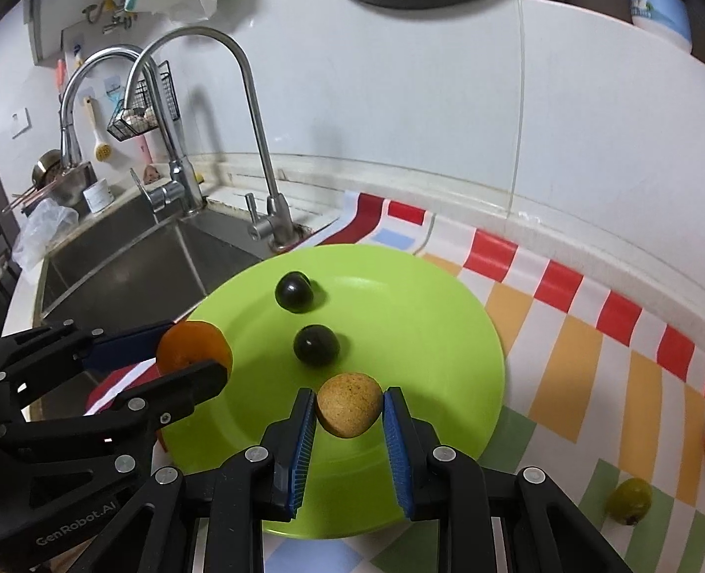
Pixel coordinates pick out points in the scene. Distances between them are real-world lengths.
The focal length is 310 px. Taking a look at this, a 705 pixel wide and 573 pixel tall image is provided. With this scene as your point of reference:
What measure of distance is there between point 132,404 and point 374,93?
320 millimetres

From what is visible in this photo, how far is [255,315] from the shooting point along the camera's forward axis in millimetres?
225

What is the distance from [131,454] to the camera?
0.222 feet

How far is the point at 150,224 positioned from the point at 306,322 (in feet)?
2.710

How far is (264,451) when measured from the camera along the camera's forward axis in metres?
0.074

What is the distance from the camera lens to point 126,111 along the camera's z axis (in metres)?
0.467

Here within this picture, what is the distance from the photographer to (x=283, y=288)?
0.714 ft

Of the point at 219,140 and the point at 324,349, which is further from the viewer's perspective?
the point at 219,140

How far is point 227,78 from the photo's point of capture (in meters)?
0.380

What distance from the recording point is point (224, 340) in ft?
0.471

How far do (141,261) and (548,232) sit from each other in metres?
0.614

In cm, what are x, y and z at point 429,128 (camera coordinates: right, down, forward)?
(7.3, -15.2, 25.7)

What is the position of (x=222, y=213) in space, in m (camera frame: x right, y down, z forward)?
(-0.212, -0.124, 0.460)

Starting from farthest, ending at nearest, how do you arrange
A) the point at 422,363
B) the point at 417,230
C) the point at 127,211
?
the point at 127,211 → the point at 417,230 → the point at 422,363

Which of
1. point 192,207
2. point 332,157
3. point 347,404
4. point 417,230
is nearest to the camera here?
point 347,404

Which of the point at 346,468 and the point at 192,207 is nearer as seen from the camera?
the point at 346,468

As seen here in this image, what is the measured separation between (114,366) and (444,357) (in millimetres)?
185

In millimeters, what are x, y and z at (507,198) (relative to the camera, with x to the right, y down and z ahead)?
(141, -83, 246)

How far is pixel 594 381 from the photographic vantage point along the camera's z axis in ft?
0.511

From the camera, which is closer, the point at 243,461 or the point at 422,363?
the point at 243,461

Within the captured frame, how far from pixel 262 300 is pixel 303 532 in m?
0.172

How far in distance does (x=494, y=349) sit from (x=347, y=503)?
11.8cm

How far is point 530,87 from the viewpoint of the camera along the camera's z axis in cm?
17.3
